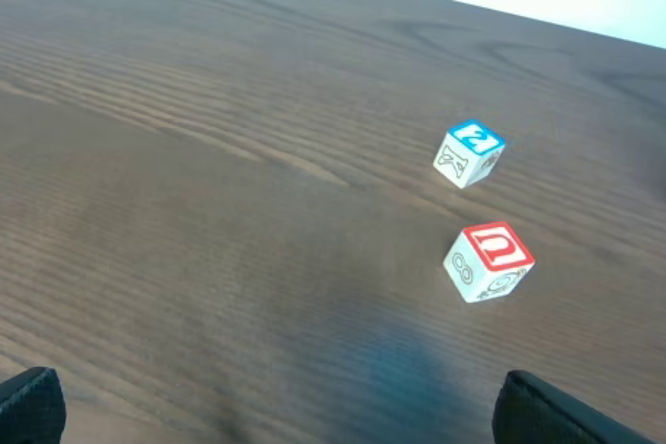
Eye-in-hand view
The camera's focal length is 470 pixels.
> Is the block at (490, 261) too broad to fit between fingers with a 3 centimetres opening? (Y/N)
Y
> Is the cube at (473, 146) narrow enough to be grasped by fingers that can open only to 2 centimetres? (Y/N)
N
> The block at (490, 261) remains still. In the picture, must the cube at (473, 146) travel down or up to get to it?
Down
